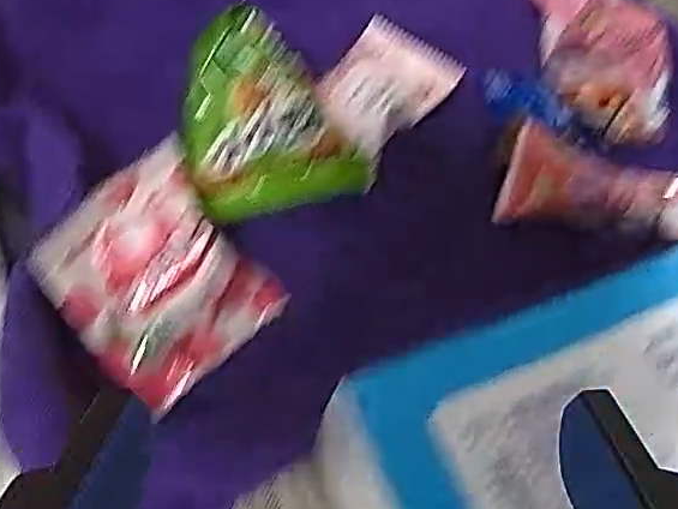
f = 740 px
Question: To grab the blue tissue pack from the side while staying clear of the green packet at x=264, y=149, approach from its left or right side, camera's view?
Answer: right

Question: Would moving the blue tissue pack leftward in the camera view bring it horizontally closer to the green packet at x=264, y=149?
Answer: yes

Question: If the goal is to get the pale pink packet at x=159, y=295 farther from the photo's vertical midline, should I tap its left or right side?
Answer: right

Question: Sweeping upward from the bottom border of the picture, would the pale pink packet at x=159, y=295 be reached after the blue tissue pack?
Answer: yes

Question: Does a leftward nudge carry the pale pink packet at x=159, y=295 toward the centre or away from the centre of the image?
Answer: away from the centre

